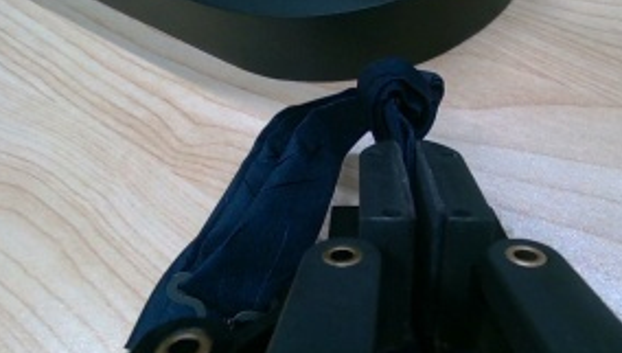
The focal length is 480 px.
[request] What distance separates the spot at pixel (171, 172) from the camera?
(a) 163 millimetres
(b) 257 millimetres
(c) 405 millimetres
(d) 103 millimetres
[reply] a
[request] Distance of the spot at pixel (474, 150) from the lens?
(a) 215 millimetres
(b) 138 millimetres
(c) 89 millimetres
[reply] b
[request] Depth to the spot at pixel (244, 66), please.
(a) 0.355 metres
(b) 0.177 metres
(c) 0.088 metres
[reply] b
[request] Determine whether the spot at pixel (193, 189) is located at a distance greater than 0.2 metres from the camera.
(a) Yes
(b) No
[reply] b
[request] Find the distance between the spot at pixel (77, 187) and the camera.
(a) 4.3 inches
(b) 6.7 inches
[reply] b
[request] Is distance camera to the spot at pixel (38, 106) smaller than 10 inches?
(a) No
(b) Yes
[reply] b
